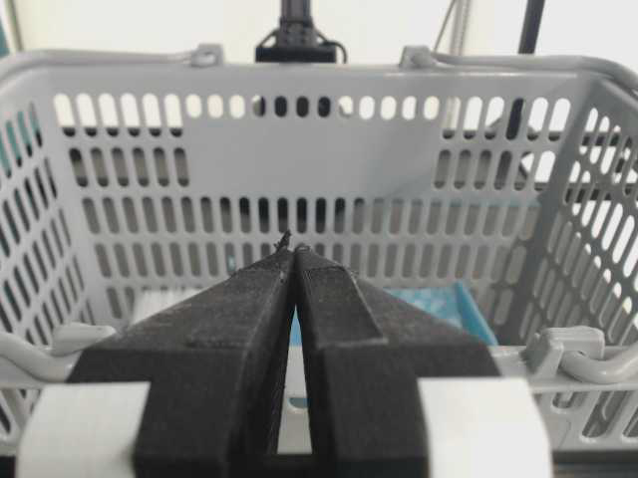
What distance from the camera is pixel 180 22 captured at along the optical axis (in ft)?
3.173

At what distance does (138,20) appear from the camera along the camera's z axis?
3.178ft

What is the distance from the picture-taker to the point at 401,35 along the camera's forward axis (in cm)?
97.5

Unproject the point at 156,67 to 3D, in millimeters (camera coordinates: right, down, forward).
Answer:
(-88, -97, 368)

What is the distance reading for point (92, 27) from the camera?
0.976 metres

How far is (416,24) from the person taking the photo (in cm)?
96.5

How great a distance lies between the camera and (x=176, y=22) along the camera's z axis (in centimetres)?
96.7

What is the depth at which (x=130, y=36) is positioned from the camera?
38.64 inches

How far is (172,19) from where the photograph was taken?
96.6cm

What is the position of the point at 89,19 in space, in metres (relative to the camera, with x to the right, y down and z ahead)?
(-0.335, -0.331, 0.969)

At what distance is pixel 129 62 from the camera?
0.367 meters
